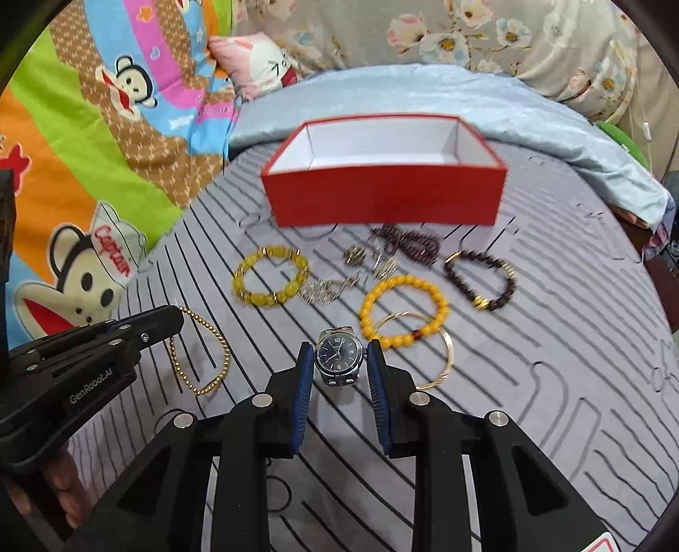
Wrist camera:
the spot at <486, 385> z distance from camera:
144 mm
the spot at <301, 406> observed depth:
78 mm
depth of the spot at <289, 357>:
180 mm
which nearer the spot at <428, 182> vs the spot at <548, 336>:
the spot at <548, 336>
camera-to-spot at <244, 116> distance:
569 mm
